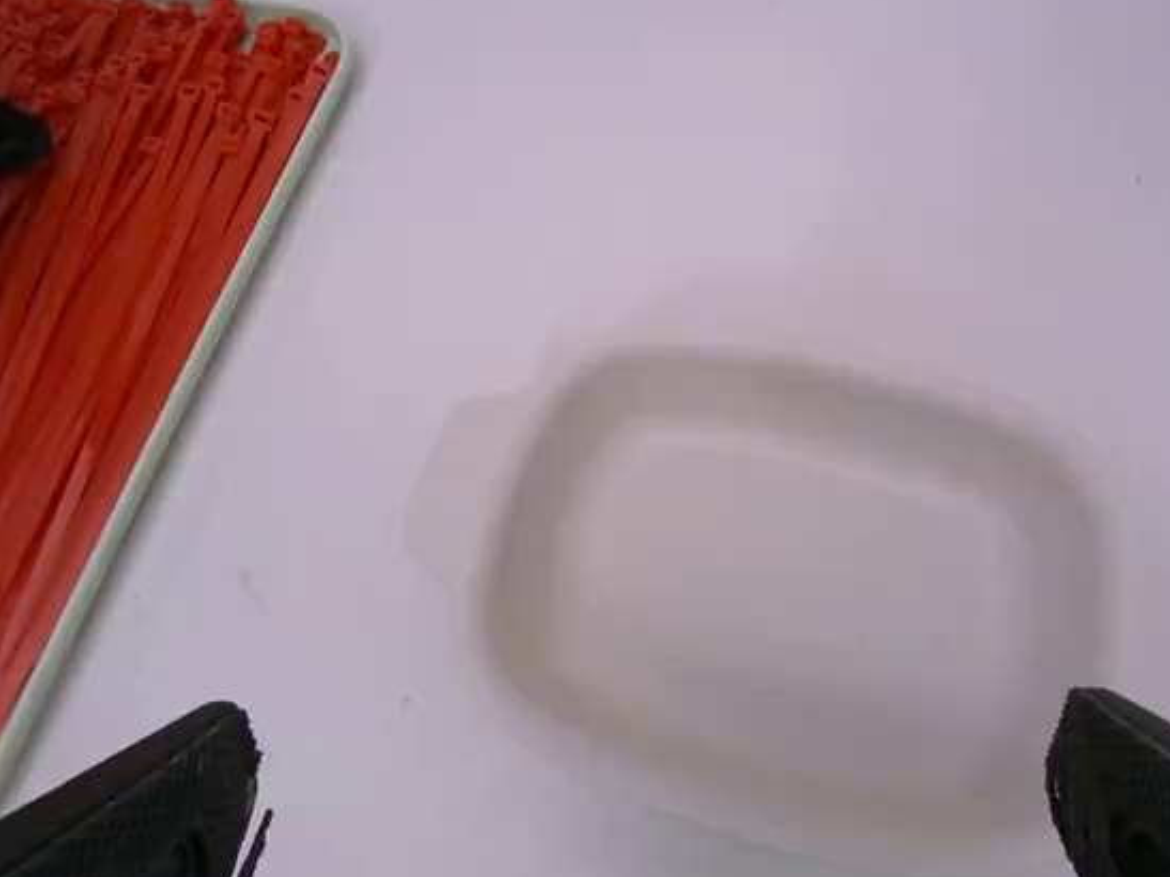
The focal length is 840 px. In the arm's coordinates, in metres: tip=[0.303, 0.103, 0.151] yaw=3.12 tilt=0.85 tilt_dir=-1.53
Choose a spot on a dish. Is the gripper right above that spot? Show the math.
Dish: at (798, 578)
Spot straight below the gripper: (697, 772)
Error right in the picture ~ 0.035 m
Error up in the picture ~ 0.062 m
Picture right, in the arm's axes = (cos(yaw), sin(yaw)) = (cos(3.12), sin(3.12)) = (-1.000, 0.022)
Picture up, in the arm's axes = (-sin(yaw), cos(yaw)) = (-0.022, -1.000)
Move = error right * picture right + error up * picture up = 0.035 * (-1.000, 0.022) + 0.062 * (-0.022, -1.000) = (-0.036, -0.061) m
Target = tip + move = (0.303, 0.103) + (-0.036, -0.061) = (0.267, 0.042) m
Length of the move = sqrt((-0.036)**2 + (-0.061)**2) = 0.071 m
Lined up (within 0.02 m)? 0.071 >= 0.02, so no
